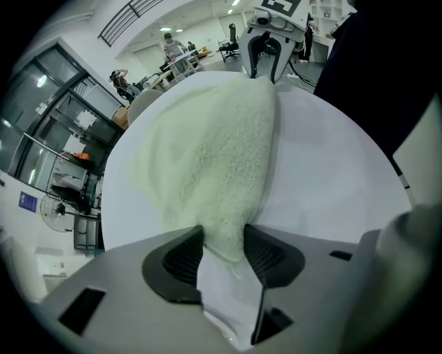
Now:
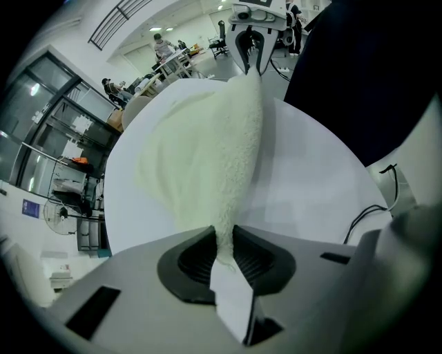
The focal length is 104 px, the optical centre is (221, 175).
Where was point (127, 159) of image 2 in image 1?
[131, 160]
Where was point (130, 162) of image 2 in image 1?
[135, 164]
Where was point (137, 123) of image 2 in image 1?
[146, 117]
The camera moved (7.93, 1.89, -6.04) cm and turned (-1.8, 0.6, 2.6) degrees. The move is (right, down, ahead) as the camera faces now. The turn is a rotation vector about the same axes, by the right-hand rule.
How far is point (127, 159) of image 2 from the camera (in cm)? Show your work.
Same point in image 1: (131, 160)
Lens distortion: too large to triangulate
Estimated depth ≈ 29.7 cm
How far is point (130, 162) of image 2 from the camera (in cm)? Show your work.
Same point in image 1: (135, 164)
Lens distortion: too large to triangulate
Estimated depth ≈ 28.1 cm
